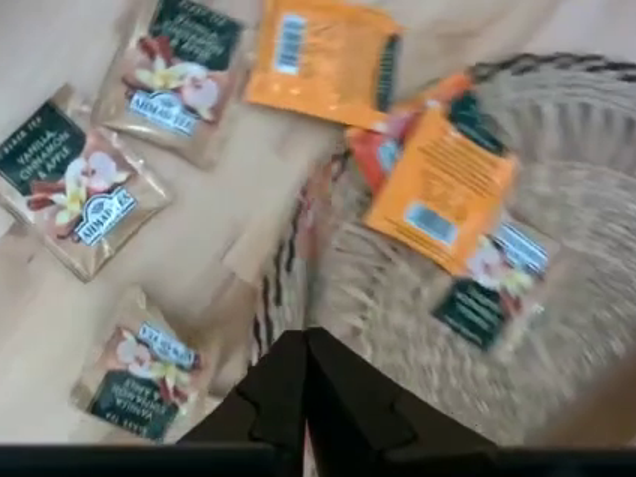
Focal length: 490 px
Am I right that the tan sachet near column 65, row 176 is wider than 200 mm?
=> No
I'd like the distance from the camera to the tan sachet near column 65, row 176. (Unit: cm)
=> 23.9
